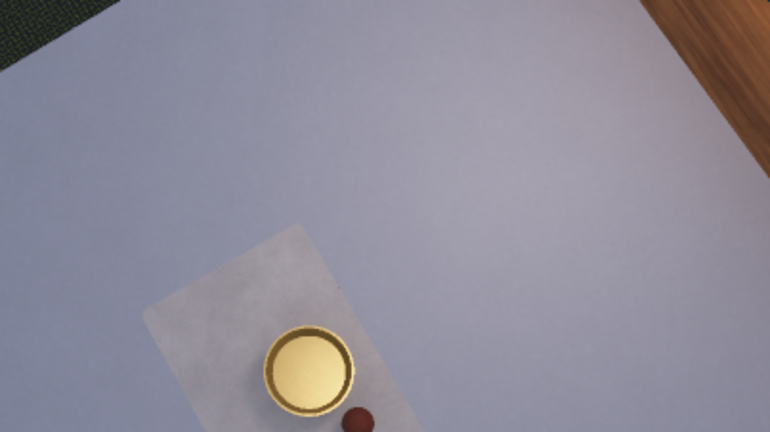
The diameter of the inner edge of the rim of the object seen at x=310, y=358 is 4.1 inches.
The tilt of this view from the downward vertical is 14 degrees.
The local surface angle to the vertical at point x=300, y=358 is 90 degrees.
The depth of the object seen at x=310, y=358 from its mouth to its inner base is 1.0 inches.
